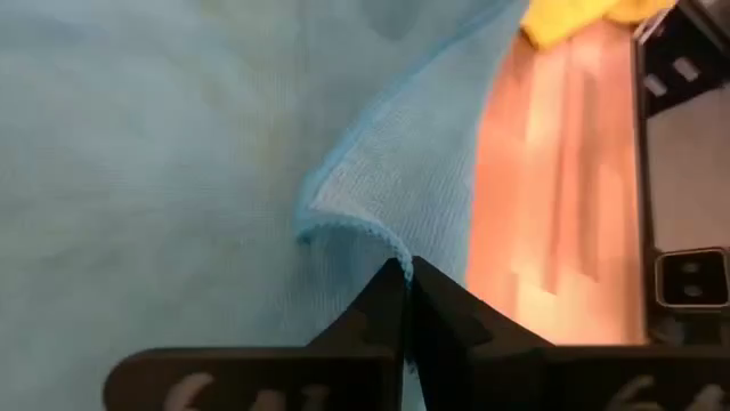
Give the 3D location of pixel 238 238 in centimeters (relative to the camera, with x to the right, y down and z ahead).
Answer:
(-5.5, 1.2, 15.8)

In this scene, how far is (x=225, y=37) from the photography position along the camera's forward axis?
181 millimetres

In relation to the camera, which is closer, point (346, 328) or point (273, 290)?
point (346, 328)

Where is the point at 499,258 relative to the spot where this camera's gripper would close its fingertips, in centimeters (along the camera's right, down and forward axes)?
(7.0, 1.1, 11.7)

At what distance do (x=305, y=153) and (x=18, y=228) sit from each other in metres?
0.11

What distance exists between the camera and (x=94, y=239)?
133mm

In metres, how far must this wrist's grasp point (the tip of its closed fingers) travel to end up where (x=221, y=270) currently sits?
0.08

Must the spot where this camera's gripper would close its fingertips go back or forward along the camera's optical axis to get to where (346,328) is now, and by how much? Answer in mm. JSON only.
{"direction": "back", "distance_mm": 46}

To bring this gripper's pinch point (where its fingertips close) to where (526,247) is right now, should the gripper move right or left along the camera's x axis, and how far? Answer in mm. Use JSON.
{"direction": "right", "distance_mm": 93}

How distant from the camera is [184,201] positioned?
0.15 metres

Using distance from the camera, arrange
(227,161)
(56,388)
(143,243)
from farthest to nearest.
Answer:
(227,161) → (143,243) → (56,388)

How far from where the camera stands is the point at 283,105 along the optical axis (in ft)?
0.61

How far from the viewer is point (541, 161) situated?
275 mm

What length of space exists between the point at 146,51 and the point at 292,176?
3.27 inches

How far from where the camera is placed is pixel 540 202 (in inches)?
10.27

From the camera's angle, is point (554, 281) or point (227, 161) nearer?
point (227, 161)

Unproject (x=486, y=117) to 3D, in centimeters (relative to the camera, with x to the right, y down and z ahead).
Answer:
(8.3, -6.5, 26.0)

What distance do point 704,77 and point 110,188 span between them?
76.2cm

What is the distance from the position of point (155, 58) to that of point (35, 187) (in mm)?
71

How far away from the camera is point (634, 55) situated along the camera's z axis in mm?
422

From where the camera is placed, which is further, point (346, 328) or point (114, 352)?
point (114, 352)

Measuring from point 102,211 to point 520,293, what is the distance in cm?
21.9

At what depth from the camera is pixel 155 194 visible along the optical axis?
14.7 cm

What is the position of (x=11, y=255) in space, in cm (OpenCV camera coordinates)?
(-11.8, 1.5, 12.1)

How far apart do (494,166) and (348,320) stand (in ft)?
0.68

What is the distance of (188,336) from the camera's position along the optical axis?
5.45 inches

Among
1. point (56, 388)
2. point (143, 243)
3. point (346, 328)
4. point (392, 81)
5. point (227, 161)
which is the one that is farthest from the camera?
point (392, 81)
